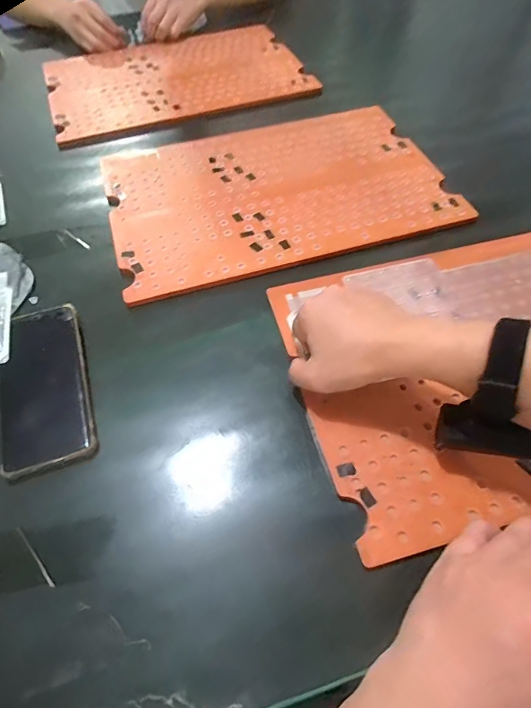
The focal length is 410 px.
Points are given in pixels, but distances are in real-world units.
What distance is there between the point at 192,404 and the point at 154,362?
59 mm

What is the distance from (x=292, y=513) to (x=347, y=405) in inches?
4.20

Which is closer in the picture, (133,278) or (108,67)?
(133,278)

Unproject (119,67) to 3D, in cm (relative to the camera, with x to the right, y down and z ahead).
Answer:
(-25.5, -50.2, 71.2)

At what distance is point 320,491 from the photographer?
14.61 inches

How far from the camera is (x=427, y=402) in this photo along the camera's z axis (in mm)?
365

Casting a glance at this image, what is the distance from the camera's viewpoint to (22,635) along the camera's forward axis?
280 millimetres

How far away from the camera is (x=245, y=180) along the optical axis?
540 mm

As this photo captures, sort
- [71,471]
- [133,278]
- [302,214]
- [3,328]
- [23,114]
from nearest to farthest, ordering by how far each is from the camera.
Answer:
[71,471] < [3,328] < [133,278] < [302,214] < [23,114]

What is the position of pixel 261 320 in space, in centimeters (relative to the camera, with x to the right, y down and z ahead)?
(-0.4, -3.5, 42.5)

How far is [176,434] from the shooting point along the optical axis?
0.373 meters

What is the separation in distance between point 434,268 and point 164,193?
347 millimetres

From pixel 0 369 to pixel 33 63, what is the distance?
2.198 ft

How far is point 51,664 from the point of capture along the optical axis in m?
0.271

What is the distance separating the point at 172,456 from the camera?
0.359 metres

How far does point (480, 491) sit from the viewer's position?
0.325 m

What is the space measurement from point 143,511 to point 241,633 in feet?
0.380

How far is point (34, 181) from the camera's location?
1.834 feet

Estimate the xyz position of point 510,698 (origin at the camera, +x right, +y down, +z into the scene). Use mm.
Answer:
(108, 152, 180)

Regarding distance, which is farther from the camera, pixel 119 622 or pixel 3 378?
pixel 3 378

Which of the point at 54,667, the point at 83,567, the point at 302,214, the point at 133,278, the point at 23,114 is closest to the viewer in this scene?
the point at 54,667

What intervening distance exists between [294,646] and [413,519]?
13.0 cm

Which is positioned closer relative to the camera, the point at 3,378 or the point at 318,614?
the point at 318,614
